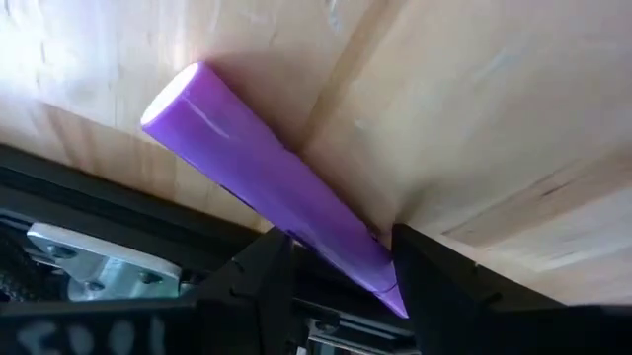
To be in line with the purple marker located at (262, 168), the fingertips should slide 23 millimetres left.
